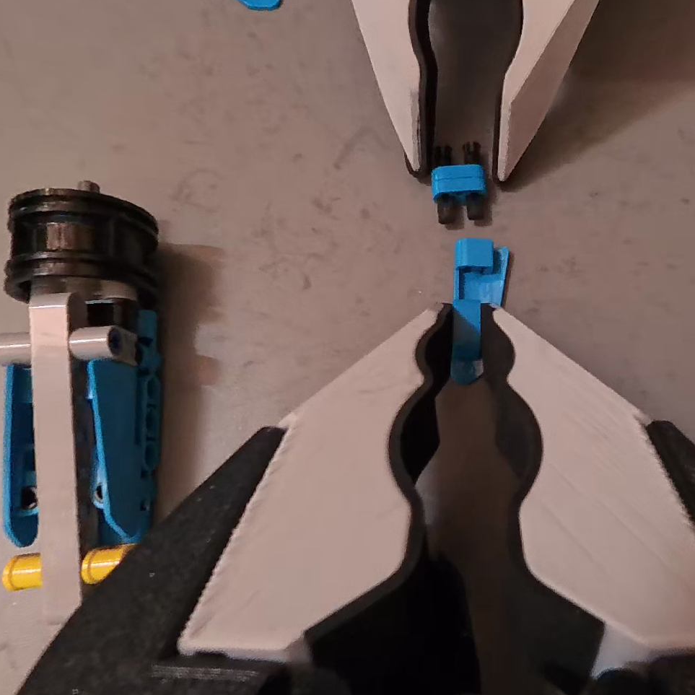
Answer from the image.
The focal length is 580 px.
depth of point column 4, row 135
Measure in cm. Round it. Around 19 cm.
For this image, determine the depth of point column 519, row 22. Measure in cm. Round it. Depth: 14 cm.
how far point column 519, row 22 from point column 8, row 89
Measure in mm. Around 149 mm, point to point.
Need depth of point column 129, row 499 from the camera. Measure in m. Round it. 0.14 m or so.
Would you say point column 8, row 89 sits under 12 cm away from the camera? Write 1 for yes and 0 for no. 0
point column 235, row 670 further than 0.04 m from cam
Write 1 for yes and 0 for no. 1
